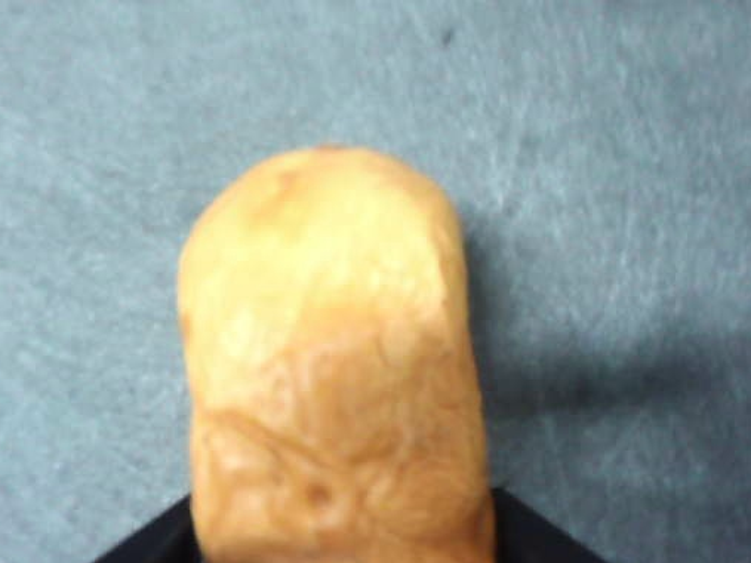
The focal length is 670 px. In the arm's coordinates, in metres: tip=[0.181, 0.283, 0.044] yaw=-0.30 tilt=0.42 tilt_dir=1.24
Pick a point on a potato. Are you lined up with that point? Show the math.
Potato: at (332, 402)
Spot straight below the gripper: (348, 513)
Error right in the picture ≈ -0.004 m
Error up in the picture ≈ 0.021 m
Picture right, in the arm's axes = (cos(yaw), sin(yaw)) = (cos(-0.30), sin(-0.30)) = (0.955, -0.296)
Picture up, in the arm's axes = (-sin(yaw), cos(yaw)) = (0.296, 0.955)
Move = error right × picture right + error up × picture up = -0.004 × (0.955, -0.296) + 0.021 × (0.296, 0.955) = (0.002, 0.021) m
New position = tip + move = (0.181, 0.283) + (0.002, 0.021) = (0.183, 0.304) m
Distance to move = √(0.002² + 0.021²) = 0.021 m
Lined up (within 0.02 m)? 0.021 ≥ 0.02, so no
